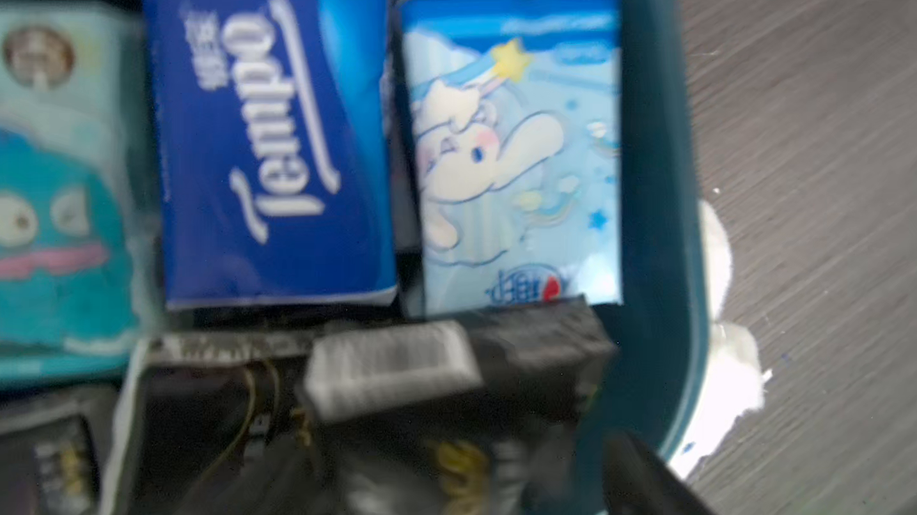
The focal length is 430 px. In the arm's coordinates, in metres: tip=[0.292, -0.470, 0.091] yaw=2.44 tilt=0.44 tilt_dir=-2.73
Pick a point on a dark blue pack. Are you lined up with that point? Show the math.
Dark blue pack: pixel (265, 16)
Where the gripper would land: (409, 346)
Offset right in the image ≈ -0.036 m
Offset up in the image ≈ 0.090 m
Image right, in the arm's axes = (cos(yaw), sin(yaw)) = (cos(2.44), sin(2.44)) = (-0.764, 0.645)
Image up, in the arm's axes = (-sin(yaw), cos(yaw)) = (-0.645, -0.764)
Move = offset right × image right + offset up × image up = -0.036 × (-0.764, 0.645) + 0.090 × (-0.645, -0.764) = (-0.031, -0.092) m
Target = tip + move = (0.292, -0.470) + (-0.031, -0.092) = (0.261, -0.562) m
Distance to move = √((-0.031)² + (-0.092)²) = 0.097 m
Lined up (within 0.02 m)? 0.097 ≥ 0.02, so no
